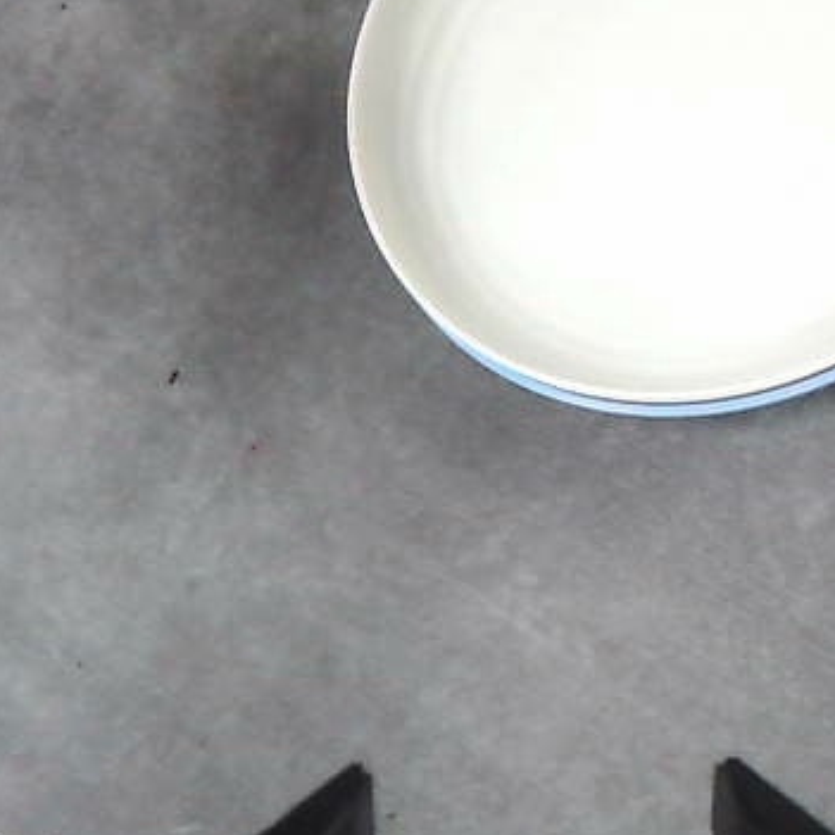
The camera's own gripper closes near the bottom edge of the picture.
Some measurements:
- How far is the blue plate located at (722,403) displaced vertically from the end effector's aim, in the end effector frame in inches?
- Up by 0.1 in.
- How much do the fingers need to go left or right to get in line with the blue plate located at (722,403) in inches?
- Right by 1.9 in.
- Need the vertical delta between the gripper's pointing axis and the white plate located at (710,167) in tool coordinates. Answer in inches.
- Up by 2.4 in.
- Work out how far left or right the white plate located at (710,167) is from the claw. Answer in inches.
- Right by 2.0 in.
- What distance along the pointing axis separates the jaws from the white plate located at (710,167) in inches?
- 9.1 in.
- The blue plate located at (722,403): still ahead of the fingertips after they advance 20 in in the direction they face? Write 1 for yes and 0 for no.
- 0
